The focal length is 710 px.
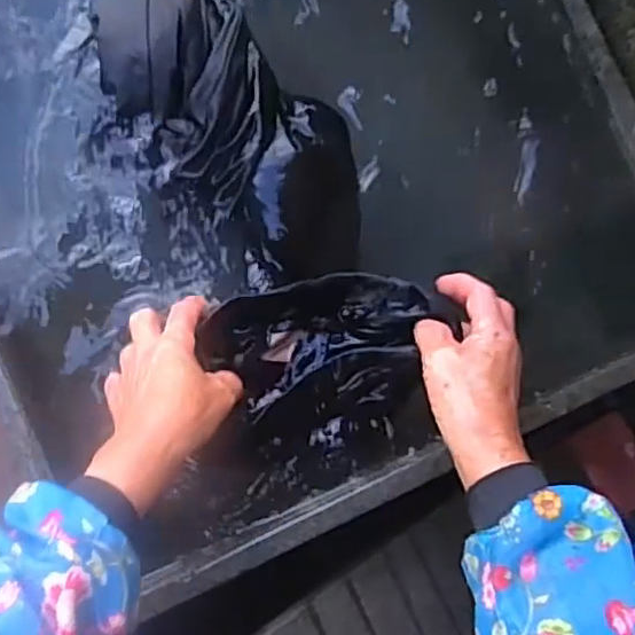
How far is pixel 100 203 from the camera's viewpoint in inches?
20.44

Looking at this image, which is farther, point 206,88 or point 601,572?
point 206,88

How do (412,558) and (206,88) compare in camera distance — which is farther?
(412,558)

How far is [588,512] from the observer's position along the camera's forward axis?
406 millimetres

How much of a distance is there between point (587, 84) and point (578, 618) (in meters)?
0.417

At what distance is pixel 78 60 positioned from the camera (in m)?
0.524

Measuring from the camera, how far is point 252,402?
0.544 meters

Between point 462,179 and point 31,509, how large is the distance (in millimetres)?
415

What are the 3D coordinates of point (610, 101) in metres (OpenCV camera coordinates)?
(0.225, -0.168, 0.613)

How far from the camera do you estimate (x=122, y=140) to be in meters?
0.526

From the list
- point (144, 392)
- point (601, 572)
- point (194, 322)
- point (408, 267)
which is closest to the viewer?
point (601, 572)

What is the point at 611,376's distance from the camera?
1.902ft

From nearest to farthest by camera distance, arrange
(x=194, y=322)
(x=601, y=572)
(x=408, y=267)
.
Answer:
(x=601, y=572), (x=194, y=322), (x=408, y=267)

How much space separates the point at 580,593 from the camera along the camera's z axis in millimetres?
382

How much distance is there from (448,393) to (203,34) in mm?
316

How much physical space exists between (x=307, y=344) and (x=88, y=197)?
7.87 inches

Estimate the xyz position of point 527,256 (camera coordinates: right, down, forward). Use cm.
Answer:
(16.0, -4.6, 59.5)

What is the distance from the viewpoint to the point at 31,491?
36.7cm

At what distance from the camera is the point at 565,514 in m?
0.404

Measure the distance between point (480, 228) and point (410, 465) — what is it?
0.197 metres

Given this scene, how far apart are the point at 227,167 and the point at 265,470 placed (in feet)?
0.752

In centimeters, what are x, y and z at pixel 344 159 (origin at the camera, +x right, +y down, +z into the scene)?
(1.7, -12.3, 58.1)
